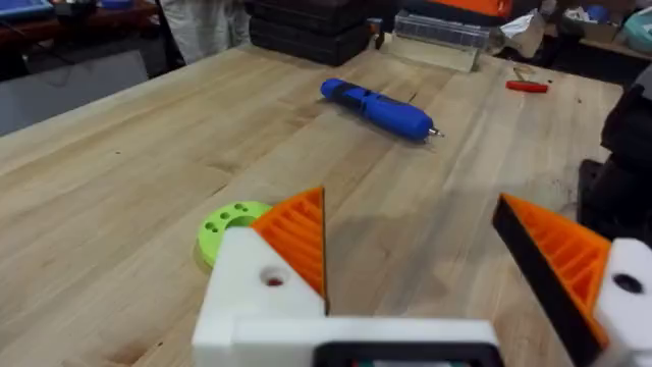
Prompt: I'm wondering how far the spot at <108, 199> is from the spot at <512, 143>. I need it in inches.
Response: 22

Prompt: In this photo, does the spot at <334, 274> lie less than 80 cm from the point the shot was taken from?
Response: yep

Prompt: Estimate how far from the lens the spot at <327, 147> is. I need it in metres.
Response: 0.53

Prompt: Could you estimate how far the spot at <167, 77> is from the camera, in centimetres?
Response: 69

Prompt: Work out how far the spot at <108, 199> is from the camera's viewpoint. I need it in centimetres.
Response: 42

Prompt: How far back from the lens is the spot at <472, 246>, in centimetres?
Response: 40

